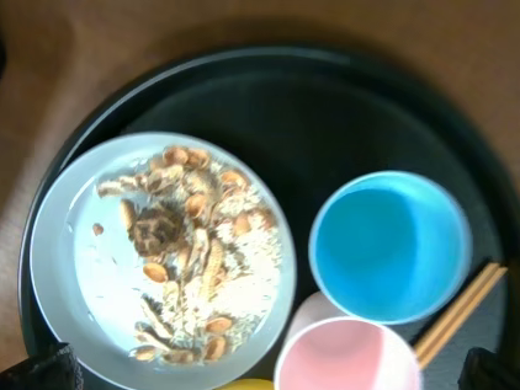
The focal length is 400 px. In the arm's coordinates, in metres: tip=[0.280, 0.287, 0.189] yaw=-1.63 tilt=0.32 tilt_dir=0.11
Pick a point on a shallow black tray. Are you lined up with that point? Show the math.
Shallow black tray: at (318, 115)
Spot straight below the gripper: (283, 242)
Gap right in the image ≈ 0.023 m
Gap up in the image ≈ 0.087 m
Image right, in the arm's axes = (cos(yaw), sin(yaw)) = (cos(-1.63), sin(-1.63)) = (-0.059, -0.998)
Image up, in the arm's axes = (-sin(yaw), cos(yaw)) = (0.998, -0.059)
Move = gap right · image right + gap up · image up = 0.023 · (-0.059, -0.998) + 0.087 · (0.998, -0.059) = (0.085, -0.028) m
New position = tip + move = (0.280, 0.287) + (0.085, -0.028) = (0.365, 0.259) m
Distance to move = √(0.085² + (-0.028)²) = 0.089 m
Lined up (within 0.02 m)? 0.089 ≥ 0.02, so no
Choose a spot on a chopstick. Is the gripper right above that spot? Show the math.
Chopstick: at (439, 334)
Spot straight below the gripper: (283, 242)
Gap right in the image ≈ 0.112 m
Gap up in the image ≈ -0.067 m
Image right, in the arm's axes = (cos(yaw), sin(yaw)) = (cos(-1.63), sin(-1.63)) = (-0.059, -0.998)
Image up, in the arm's axes = (-sin(yaw), cos(yaw)) = (0.998, -0.059)
Move = gap right · image right + gap up · image up = 0.112 · (-0.059, -0.998) + (-0.067) · (0.998, -0.059) = (-0.073, -0.108) m
New position = tip + move = (0.280, 0.287) + (-0.073, -0.108) = (0.207, 0.179) m
Distance to move = √((-0.073)² + (-0.108)²) = 0.130 m
Lined up (within 0.02 m)? 0.130 ≥ 0.02, so no
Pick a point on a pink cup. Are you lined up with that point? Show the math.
Pink cup: at (349, 374)
Spot straight below the gripper: (283, 242)
Gap right in the image ≈ 0.044 m
Gap up in the image ≈ -0.084 m
Image right, in the arm's axes = (cos(yaw), sin(yaw)) = (cos(-1.63), sin(-1.63)) = (-0.059, -0.998)
Image up, in the arm's axes = (-sin(yaw), cos(yaw)) = (0.998, -0.059)
Move = gap right · image right + gap up · image up = 0.044 · (-0.059, -0.998) + (-0.084) · (0.998, -0.059) = (-0.086, -0.039) m
New position = tip + move = (0.280, 0.287) + (-0.086, -0.039) = (0.194, 0.248) m
Distance to move = √((-0.086)² + (-0.039)²) = 0.094 m
Lined up (within 0.02 m)? 0.094 ≥ 0.02, so no
